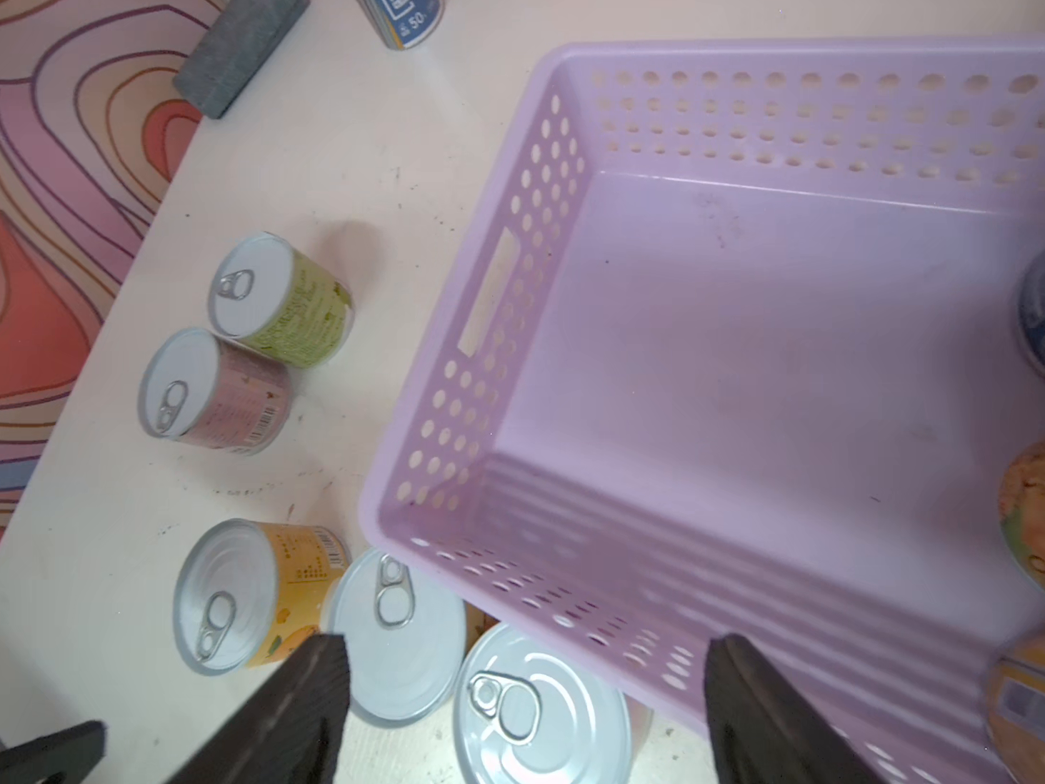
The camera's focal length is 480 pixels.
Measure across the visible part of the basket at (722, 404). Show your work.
Real span ≈ 26.4 cm
Edge pixels: (682, 720), (868, 41)
Span in pixels = √((868 - 682)² + (720 - 41)²) = 704 px
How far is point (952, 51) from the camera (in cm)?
19.2
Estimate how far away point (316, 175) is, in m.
0.443
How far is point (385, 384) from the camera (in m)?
0.347
